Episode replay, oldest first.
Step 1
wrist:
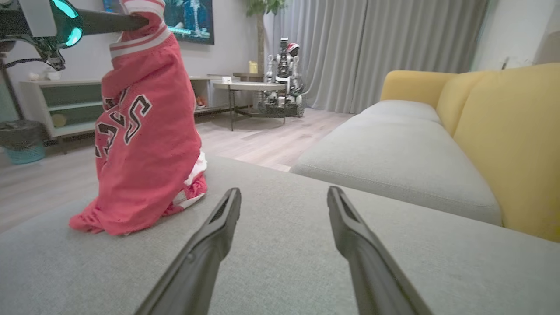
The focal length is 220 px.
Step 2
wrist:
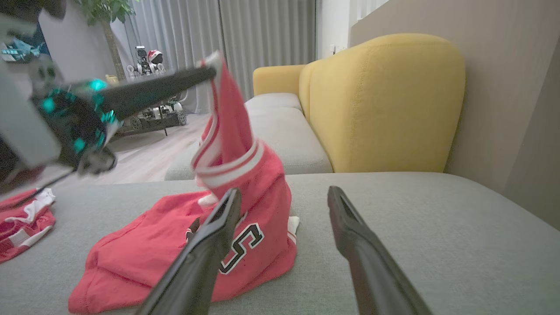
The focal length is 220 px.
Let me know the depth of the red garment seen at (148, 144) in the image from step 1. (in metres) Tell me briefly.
Roughly 0.29 m.
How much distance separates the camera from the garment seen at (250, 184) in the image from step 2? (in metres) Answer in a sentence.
Its depth is about 0.21 m.
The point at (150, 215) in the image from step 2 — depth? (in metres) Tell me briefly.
0.35 m, roughly.
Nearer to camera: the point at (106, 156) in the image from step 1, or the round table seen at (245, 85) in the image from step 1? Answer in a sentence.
The point at (106, 156) in the image from step 1 is in front.
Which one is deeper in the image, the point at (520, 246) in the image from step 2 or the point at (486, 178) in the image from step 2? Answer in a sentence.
That's the point at (486, 178) in the image from step 2.
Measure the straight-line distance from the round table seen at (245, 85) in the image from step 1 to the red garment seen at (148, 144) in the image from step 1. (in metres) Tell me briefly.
Somewhere around 2.00 m.
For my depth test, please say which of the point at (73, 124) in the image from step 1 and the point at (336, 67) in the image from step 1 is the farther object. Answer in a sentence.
The point at (336, 67) in the image from step 1 is the more distant one.
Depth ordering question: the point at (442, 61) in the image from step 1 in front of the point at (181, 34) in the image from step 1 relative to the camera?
No
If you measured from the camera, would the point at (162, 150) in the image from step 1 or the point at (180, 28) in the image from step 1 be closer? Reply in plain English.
The point at (162, 150) in the image from step 1, it seems.
